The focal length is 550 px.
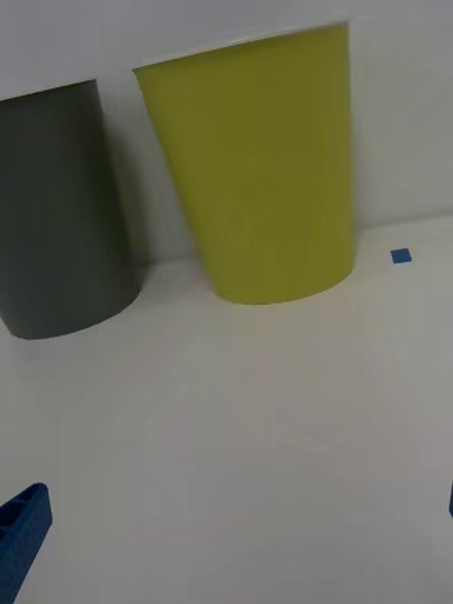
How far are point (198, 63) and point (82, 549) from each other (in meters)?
0.346

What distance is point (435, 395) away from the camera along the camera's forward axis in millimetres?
349

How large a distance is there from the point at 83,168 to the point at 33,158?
4.9 centimetres

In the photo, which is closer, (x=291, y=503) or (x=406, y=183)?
(x=291, y=503)

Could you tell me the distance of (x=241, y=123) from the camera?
444mm

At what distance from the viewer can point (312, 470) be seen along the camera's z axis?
31.2 cm

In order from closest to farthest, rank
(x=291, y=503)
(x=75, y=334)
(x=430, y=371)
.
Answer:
(x=291, y=503) < (x=430, y=371) < (x=75, y=334)

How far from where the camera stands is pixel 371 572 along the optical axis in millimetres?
242

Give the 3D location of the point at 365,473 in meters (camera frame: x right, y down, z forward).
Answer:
(0.079, 0.098, 0.300)

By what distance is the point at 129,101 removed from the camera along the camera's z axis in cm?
63.5

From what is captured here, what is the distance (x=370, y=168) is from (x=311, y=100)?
216 mm

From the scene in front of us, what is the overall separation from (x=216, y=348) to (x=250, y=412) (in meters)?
0.106

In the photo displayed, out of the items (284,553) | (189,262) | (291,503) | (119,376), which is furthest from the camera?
(189,262)

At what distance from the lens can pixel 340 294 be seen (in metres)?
0.517

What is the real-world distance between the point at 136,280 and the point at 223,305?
13.1 centimetres

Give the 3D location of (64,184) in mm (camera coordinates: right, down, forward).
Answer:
(-151, -108, 521)

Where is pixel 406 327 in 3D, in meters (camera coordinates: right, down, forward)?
(0.146, 0.021, 0.434)

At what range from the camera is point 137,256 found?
28.58 inches

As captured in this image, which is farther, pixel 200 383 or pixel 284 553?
pixel 200 383

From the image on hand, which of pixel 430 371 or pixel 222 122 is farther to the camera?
pixel 222 122

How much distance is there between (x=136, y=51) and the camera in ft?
1.996

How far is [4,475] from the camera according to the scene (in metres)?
0.375

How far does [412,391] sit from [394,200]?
0.353m
